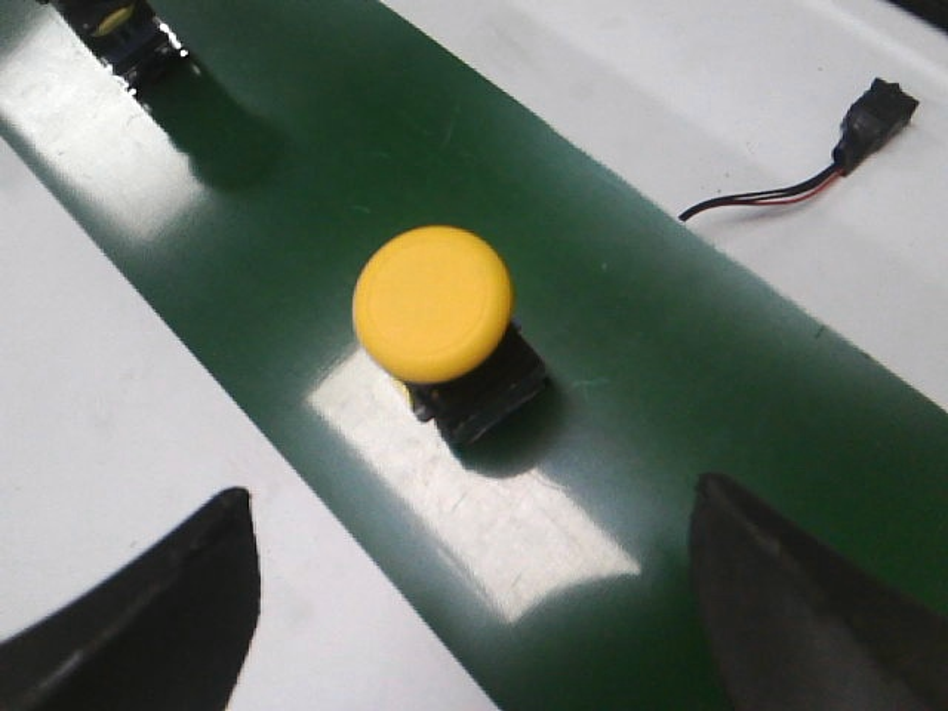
The 3D distance between the green conveyor belt seen at (328, 134) and the yellow button seen at (433, 302) comes to 5.4 inches.
For the yellow button seen at (433, 302), the width is 1.5 inches.
